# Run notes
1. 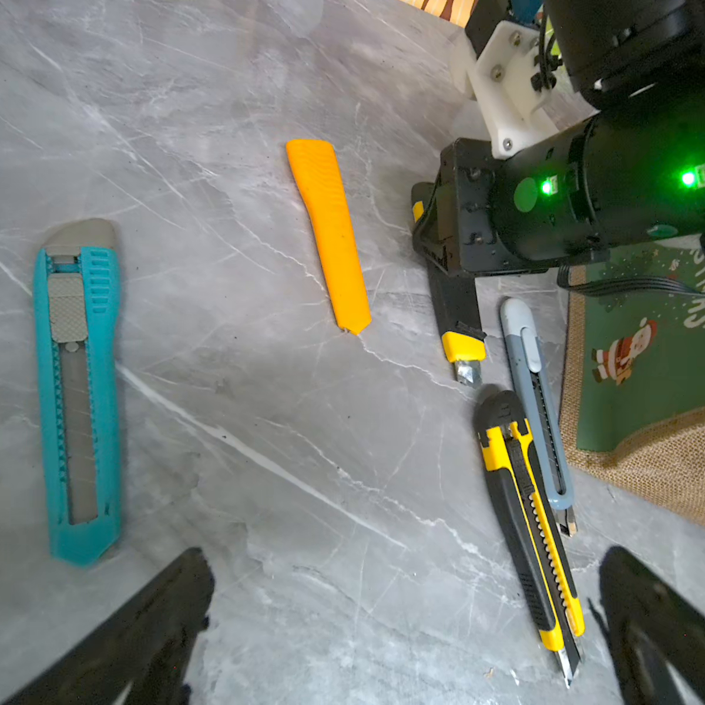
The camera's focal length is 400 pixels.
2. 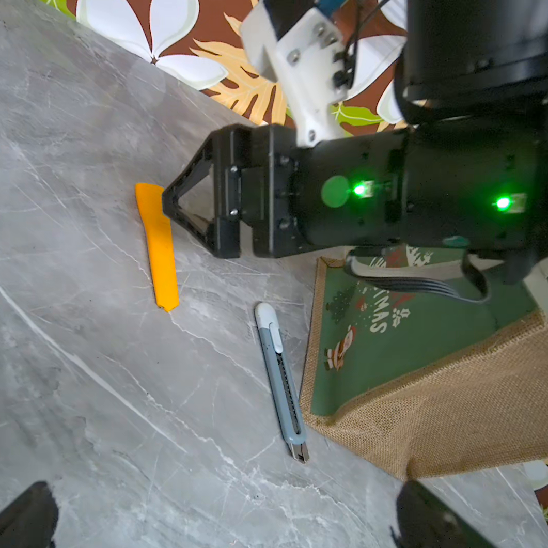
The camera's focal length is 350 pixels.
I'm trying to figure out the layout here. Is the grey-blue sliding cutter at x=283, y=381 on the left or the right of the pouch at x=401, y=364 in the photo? left
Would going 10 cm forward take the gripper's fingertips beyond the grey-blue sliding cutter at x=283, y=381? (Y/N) N
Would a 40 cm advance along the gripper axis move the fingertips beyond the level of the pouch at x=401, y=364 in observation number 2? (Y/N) Y
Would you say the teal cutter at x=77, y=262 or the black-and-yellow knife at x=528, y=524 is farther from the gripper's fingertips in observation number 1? teal cutter
